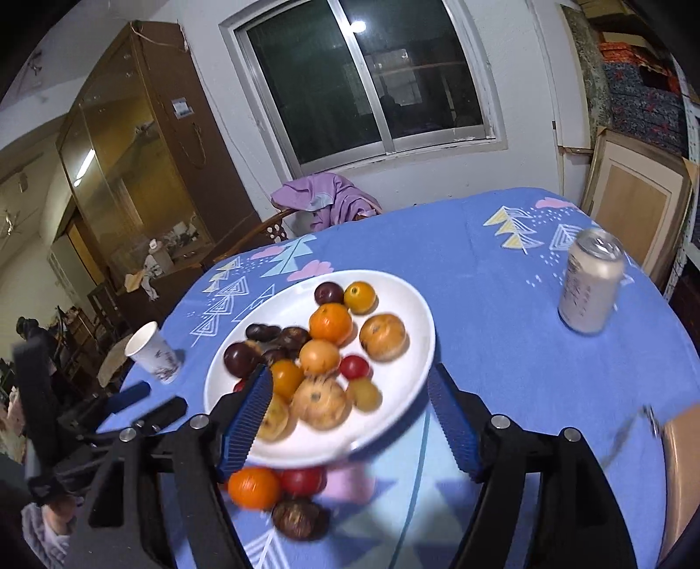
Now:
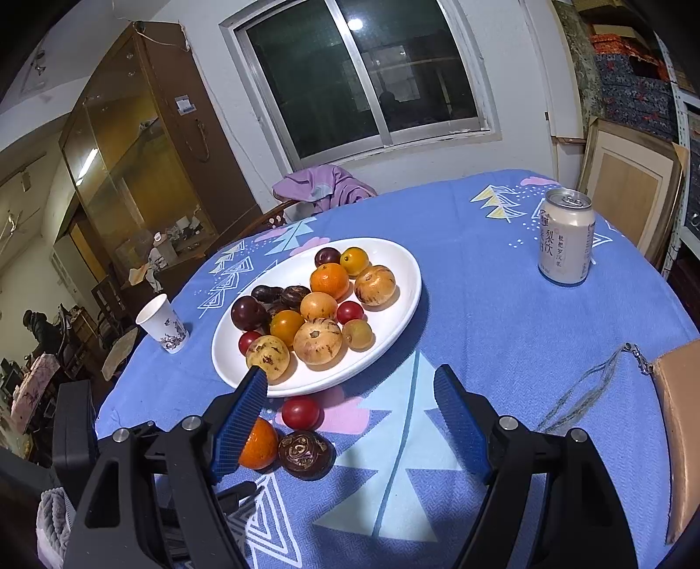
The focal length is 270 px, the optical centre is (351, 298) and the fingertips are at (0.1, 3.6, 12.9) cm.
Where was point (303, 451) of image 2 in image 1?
[299, 522]
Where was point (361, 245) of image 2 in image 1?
[366, 278]
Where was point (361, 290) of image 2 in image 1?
[367, 343]
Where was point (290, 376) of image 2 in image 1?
[290, 434]
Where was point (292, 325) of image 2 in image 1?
[291, 381]
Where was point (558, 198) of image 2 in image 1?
[589, 241]
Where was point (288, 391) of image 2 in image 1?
[286, 462]
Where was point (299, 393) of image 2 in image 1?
[297, 466]
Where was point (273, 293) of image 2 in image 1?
[270, 333]
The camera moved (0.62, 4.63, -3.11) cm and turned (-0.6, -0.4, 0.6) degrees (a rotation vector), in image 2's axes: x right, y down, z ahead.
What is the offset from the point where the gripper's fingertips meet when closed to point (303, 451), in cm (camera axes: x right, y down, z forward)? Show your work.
Same point in image 1: (299, 522)
Lens distortion: too large to triangulate
Depth ≈ 17.5 cm
Right of the camera ≈ -3.6 cm
Down from the camera ≈ 11.3 cm
From the fingertips = (right, down, depth) - fingertips = (-3.6, 11.3, 17.5) - (0.1, 3.6, 12.9) = (-3.7, 7.7, 4.6) cm
If I closed now, would that point be between the fingertips? no
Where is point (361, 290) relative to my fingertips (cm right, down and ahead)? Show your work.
Same point in image 1: (367, 343)
Lens distortion: small
Corrected for the turn = (367, 343) rotated by (0.6, 0.4, -0.6) degrees = (369, 340)
Shift in y = 340 - 290 = 50 px
Pixels from centre = 340 - 298 = 42 px
Depth = (focal length · move down - pixels from centre · move ahead) / shift = (270 · 4.63 - 42 · (-3.11)) / 50 = (1250.1 - (-130.62)) / 50 = 1380.72 / 50 = 27.6 cm
Right of the camera = (x - centre x) · depth / focal length = (361 - 351) · 27.6 / 270 = 1.0 cm
Down from the camera = (y - centre y) · depth / focal length = (290 - 298) · 27.6 / 270 = -0.8 cm
From the fingertips = (right, down, depth) - fingertips = (1.0, -0.8, 27.6) - (0.1, 3.6, 12.9) = (0.9, -4.4, 14.7) cm
If I closed now, would that point be between the fingertips? no
